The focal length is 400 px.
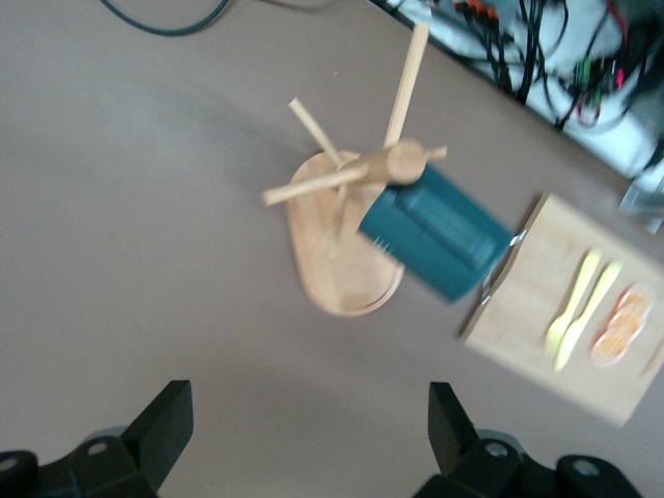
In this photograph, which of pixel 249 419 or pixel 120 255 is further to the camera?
pixel 249 419

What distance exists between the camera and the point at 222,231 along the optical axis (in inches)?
20.02

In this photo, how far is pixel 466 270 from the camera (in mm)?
280

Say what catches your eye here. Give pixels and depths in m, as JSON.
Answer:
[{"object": "tree", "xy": [342, 265], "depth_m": 0.530}]

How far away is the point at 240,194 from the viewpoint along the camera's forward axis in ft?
1.659

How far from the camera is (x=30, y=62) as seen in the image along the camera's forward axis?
0.447 meters

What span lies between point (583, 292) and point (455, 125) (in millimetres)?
309

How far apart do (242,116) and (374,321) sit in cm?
31.8

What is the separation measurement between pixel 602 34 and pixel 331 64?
393 mm

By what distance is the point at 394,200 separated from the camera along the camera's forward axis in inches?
10.53

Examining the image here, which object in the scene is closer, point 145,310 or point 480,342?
point 145,310

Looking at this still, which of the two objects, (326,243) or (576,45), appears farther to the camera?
(576,45)

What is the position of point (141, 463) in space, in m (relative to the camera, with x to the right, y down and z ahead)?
(-0.055, 0.060, 0.114)

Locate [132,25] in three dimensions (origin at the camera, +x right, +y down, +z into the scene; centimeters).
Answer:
(-23.4, -26.3, 45.9)

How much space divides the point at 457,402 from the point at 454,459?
19mm

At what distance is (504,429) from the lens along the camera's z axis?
24.44 inches

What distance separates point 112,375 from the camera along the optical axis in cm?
51.0

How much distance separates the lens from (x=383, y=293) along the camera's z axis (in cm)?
54.5
